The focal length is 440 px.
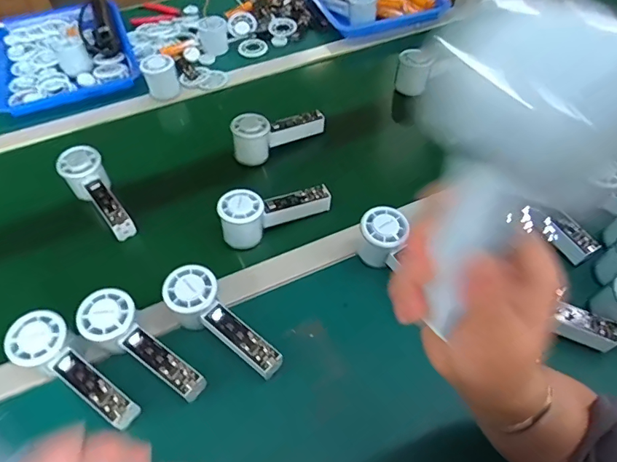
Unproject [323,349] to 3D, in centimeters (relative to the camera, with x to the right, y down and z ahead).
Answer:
(1.5, 13.1, 47.9)

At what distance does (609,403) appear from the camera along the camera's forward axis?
31.8cm

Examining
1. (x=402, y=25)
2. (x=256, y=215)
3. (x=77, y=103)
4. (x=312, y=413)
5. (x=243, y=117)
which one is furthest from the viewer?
(x=402, y=25)

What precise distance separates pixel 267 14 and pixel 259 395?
0.80 m

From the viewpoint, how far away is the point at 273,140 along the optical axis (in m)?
0.69

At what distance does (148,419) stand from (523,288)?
405 millimetres

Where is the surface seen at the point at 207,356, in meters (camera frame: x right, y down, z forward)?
(-0.113, 0.140, 0.488)

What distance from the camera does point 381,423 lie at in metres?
0.44

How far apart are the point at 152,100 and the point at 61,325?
0.46m

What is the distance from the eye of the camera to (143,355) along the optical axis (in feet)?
1.49

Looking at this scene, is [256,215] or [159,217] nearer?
[256,215]

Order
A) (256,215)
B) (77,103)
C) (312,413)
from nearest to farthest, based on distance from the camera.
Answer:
(312,413) < (256,215) < (77,103)

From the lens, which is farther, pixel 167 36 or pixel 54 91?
pixel 167 36

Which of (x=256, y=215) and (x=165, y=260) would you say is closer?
(x=256, y=215)

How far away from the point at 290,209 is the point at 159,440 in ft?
1.02

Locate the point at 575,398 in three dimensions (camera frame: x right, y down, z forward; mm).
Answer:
(198, 125, 323)

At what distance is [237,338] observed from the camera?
46.9 cm

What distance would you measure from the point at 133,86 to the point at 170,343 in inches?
20.74

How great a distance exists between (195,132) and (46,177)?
274 mm

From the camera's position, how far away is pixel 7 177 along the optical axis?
691 millimetres

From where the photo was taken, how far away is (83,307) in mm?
469

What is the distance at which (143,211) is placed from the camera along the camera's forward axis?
694 mm

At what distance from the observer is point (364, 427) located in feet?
1.46
